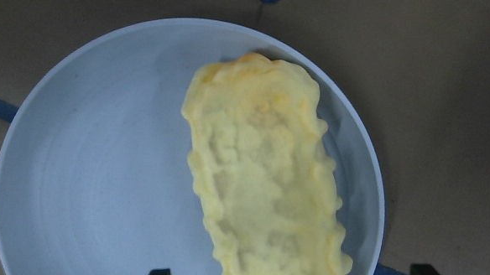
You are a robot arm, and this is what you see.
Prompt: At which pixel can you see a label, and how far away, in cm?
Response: I don't see any label in this image.

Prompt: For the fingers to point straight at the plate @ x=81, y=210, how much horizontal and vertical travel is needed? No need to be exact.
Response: 11 centimetres to the left / 1 centimetre up

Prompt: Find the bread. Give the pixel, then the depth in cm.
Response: x=266, y=201, 18 centimetres

